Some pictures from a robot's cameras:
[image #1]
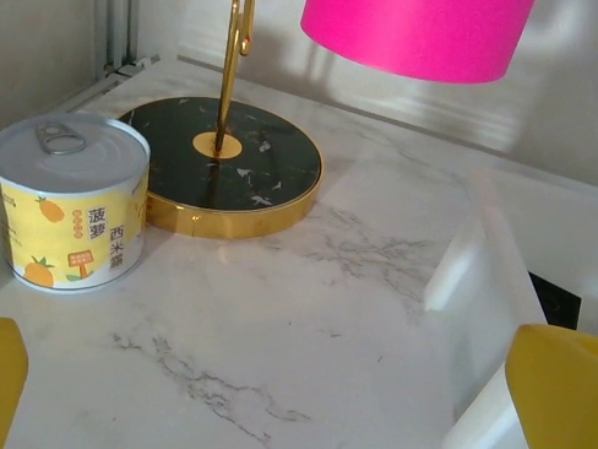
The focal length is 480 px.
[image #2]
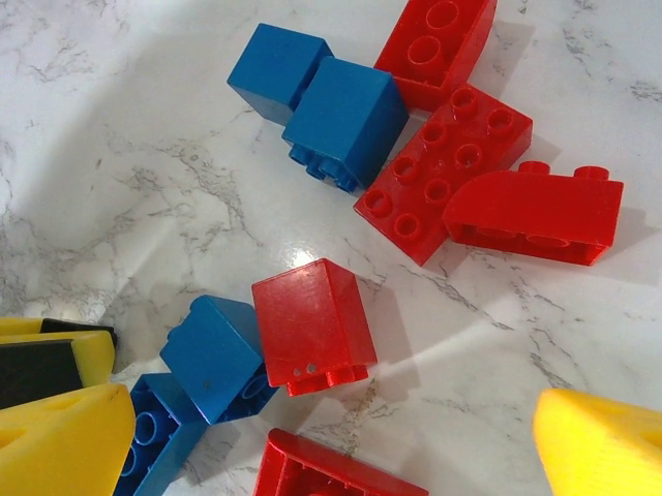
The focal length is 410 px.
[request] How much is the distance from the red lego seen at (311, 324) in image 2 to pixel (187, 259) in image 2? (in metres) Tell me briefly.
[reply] About 0.100 m, straight-line.
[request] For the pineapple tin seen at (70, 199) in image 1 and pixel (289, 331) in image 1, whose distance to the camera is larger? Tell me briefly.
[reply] That's pixel (289, 331) in image 1.
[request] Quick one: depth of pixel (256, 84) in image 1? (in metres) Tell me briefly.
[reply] About 0.512 m from the camera.
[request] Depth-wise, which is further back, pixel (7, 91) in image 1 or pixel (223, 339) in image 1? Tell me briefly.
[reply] It would be pixel (7, 91) in image 1.
